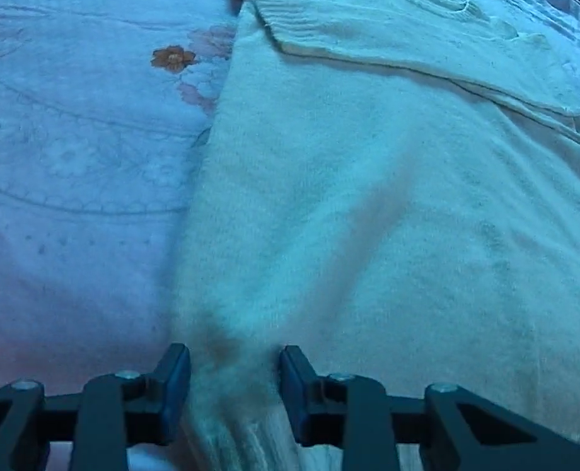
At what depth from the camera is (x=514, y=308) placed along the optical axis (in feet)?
0.760

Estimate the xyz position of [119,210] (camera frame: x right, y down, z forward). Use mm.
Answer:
(-77, -12, 202)

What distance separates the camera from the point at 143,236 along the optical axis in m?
0.197

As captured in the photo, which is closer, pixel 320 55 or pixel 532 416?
pixel 532 416

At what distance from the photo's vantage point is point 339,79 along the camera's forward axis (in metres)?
0.318

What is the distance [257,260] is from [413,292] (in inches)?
3.00

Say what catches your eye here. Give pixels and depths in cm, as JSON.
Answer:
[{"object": "cream sweater", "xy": [406, 222], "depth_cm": 24.4}]

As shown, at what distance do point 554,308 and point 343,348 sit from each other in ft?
0.472

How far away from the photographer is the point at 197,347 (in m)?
0.166

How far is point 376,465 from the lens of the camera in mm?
67

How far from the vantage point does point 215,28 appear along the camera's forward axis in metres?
0.329

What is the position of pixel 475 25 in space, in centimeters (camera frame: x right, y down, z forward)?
(23.6, -25.8, 51.0)

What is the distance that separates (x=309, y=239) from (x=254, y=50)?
0.546 feet

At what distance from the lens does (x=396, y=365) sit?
19.2 cm

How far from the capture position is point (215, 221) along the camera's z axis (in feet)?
0.685

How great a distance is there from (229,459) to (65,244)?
112mm

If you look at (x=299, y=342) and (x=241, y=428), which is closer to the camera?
(x=241, y=428)

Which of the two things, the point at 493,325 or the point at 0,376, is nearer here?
the point at 0,376
